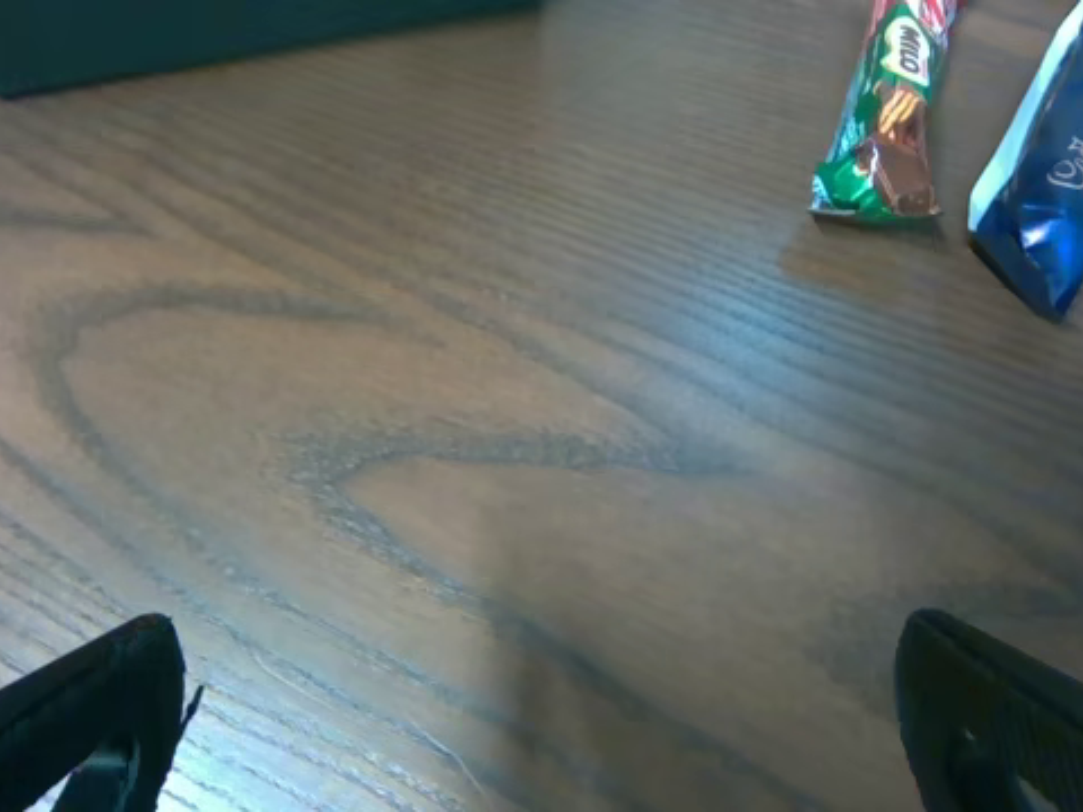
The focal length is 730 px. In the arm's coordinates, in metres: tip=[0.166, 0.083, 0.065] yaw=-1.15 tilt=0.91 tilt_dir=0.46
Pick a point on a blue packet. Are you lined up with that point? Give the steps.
Blue packet: at (1048, 192)
Going straight down, the gripper lands at: (545, 717)
Offset right in the picture ≈ 0.132 m
Offset up in the picture ≈ 0.123 m
Picture right, in the arm's axes = (cos(yaw), sin(yaw)) = (cos(-1.15), sin(-1.15)) = (0.408, -0.913)
Picture up, in the arm's axes = (-sin(yaw), cos(yaw)) = (0.913, 0.408)
Move = offset right * picture right + offset up * picture up = 0.132 * (0.408, -0.913) + 0.123 * (0.913, 0.408) = (0.166, -0.070) m
Goal = tip + move = (0.166, 0.083) + (0.166, -0.070) = (0.332, 0.013) m
Distance to move = sqrt(0.166^2 + (-0.070)^2) = 0.180 m
Lined up (within 0.02 m)? 0.180 >= 0.02, so no
